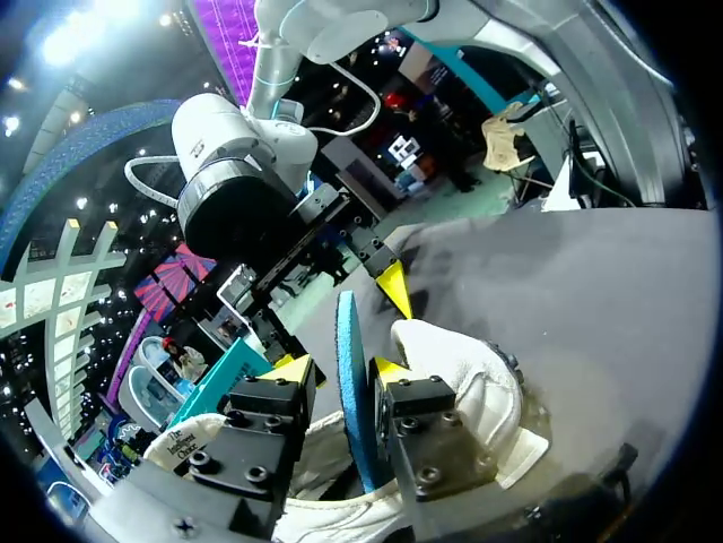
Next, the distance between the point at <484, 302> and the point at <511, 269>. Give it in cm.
5.3cm.

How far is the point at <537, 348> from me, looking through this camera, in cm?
14.2cm.

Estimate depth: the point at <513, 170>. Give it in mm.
1651mm.

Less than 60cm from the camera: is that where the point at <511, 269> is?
Yes.

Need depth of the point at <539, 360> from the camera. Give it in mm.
133mm.

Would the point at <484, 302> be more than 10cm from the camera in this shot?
Yes.

